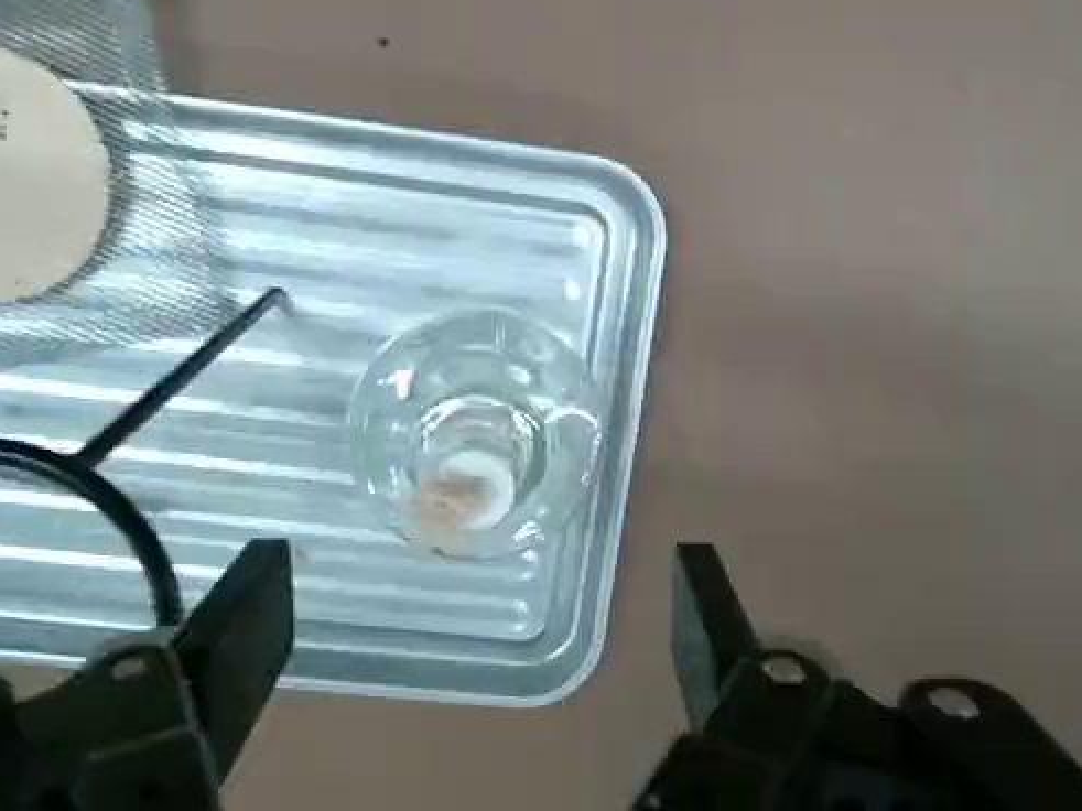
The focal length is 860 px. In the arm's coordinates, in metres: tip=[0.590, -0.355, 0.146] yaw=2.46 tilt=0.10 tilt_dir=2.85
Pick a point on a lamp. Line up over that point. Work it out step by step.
Lamp: at (466, 448)
Where the gripper would land: (480, 479)
Error right in the picture ≈ -0.004 m
Error up in the picture ≈ 0.005 m
Picture right, in the arm's axes = (cos(yaw), sin(yaw)) = (cos(2.46), sin(2.46)) = (-0.777, 0.630)
Picture up, in the arm's axes = (-sin(yaw), cos(yaw)) = (-0.630, -0.777)
Move = error right * picture right + error up * picture up = -0.004 * (-0.777, 0.630) + 0.005 * (-0.630, -0.777) = (0.000, -0.006) m
Target = tip + move = (0.590, -0.355) + (0.000, -0.006) = (0.590, -0.361) m
Distance to move = sqrt(0.000^2 + (-0.006)^2) = 0.006 m
Lined up before the move (within 0.02 m)? 0.006 < 0.02, so yes
